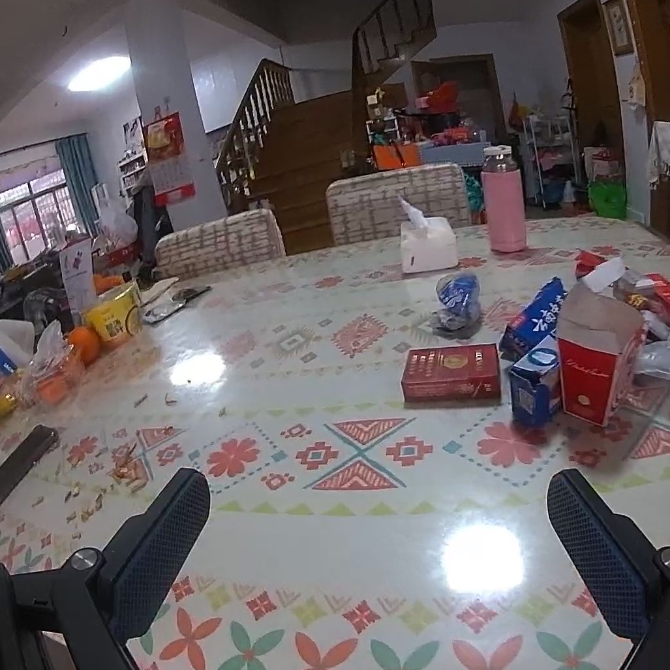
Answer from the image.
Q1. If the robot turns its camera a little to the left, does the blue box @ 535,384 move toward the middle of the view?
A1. no

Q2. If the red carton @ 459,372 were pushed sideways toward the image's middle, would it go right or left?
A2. left

